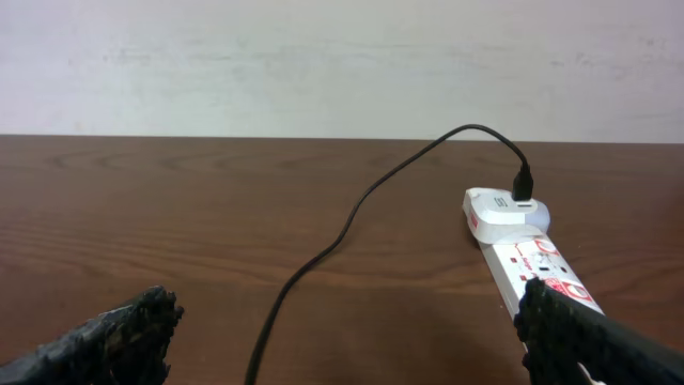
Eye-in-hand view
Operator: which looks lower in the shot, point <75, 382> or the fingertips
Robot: point <75, 382>
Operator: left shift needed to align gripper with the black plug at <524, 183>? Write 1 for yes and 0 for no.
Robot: 0
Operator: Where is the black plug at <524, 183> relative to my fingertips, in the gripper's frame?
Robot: 0.175 m right, 0.059 m down, 0.232 m forward
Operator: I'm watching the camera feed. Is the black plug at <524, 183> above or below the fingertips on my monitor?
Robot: above
